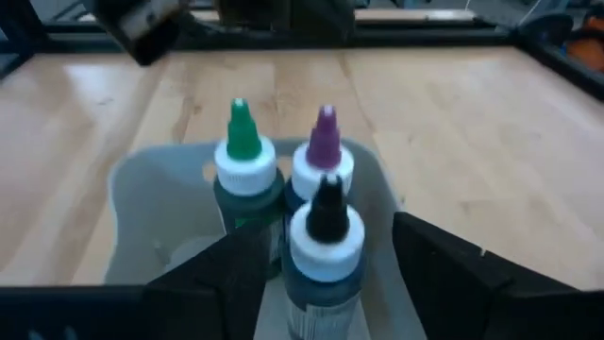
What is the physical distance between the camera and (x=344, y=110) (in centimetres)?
34.4

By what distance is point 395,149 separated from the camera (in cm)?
29.6

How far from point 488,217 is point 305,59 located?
30.9cm

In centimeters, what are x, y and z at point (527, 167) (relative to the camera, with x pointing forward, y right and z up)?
(28.3, 20.9, 0.3)

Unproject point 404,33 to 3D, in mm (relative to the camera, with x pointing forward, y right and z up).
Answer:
(472, 156, 213)

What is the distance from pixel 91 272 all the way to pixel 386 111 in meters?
0.304

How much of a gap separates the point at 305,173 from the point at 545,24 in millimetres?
560

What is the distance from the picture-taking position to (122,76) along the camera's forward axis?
38.3 cm

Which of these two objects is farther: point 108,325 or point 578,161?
point 578,161

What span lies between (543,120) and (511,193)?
144 mm

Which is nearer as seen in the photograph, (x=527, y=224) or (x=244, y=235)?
(x=244, y=235)

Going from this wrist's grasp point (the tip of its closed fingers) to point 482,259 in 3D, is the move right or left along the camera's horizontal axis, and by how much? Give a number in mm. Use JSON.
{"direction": "right", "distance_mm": 31}

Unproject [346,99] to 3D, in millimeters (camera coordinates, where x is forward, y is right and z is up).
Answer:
(359, 51, 84)

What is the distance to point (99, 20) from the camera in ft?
0.471

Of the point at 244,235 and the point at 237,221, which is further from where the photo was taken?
the point at 237,221

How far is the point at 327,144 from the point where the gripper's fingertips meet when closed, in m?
0.033

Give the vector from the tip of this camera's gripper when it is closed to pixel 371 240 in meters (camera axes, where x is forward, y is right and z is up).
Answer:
(0.059, 0.027, -0.020)

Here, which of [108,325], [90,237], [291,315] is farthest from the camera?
[90,237]

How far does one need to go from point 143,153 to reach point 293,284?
0.107m

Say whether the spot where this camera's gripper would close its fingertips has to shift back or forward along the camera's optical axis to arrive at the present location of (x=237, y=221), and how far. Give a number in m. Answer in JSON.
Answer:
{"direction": "forward", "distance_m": 0.036}

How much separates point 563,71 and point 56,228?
600 millimetres

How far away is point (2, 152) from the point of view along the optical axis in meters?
0.277

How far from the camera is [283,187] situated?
0.146 meters

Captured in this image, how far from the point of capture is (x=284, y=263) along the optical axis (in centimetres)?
12.2

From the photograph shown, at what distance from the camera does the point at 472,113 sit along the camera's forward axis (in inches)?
13.58

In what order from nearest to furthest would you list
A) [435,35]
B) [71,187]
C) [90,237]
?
[90,237]
[71,187]
[435,35]

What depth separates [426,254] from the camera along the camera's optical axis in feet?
0.272
